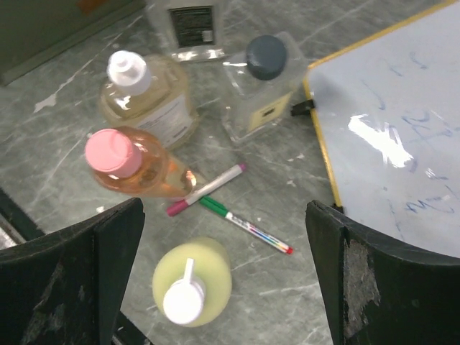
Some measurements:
Query: Say whether the pump bottle at 192,284 is left of the gripper.
A. Yes
B. No
Result: A
Query: Given the gripper's current pointing direction, how far ahead of the fingertips is the orange bottle at 122,162?
A. 4 cm
B. 3 cm
C. 2 cm
Result: A
Query: How far left/right must the TCP travel to sit in line with the orange bottle at 122,162?
A. 7 cm left
B. 7 cm right
Result: A
